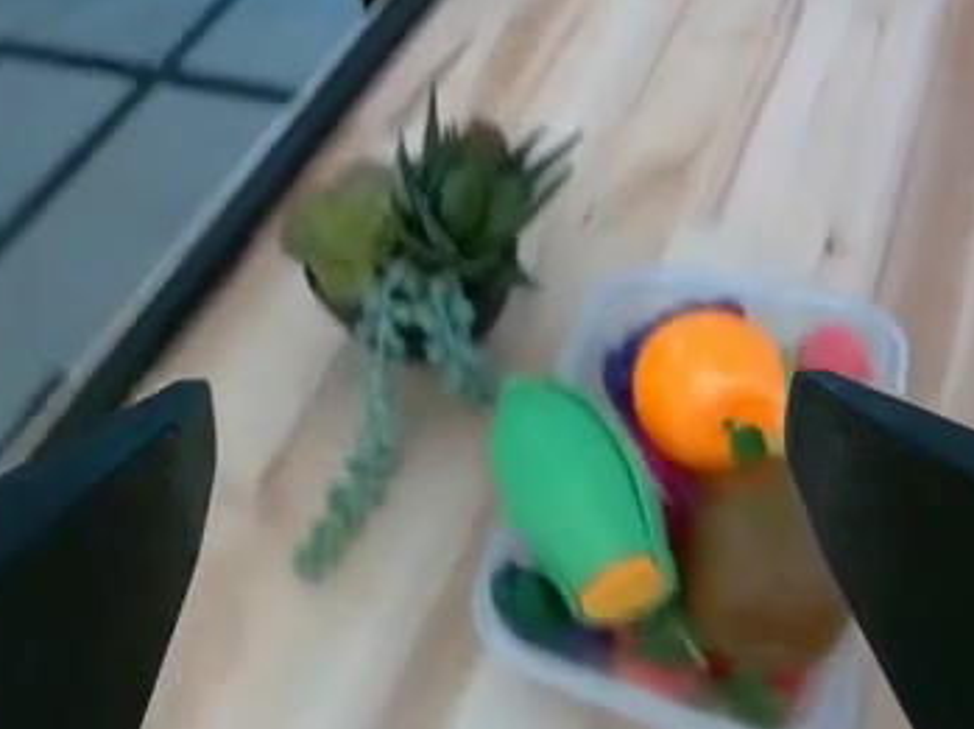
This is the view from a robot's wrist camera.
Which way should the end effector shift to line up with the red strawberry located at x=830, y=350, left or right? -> right
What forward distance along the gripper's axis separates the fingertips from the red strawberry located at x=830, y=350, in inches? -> around 8.1 inches
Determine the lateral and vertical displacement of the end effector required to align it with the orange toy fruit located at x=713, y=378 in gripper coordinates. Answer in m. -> 0.088 metres to the right; 0.084 metres down
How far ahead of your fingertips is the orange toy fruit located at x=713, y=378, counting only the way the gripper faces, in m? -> around 0.171 metres
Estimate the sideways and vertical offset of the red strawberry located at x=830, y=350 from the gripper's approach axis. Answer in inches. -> 5.6 inches to the right; 3.6 inches down
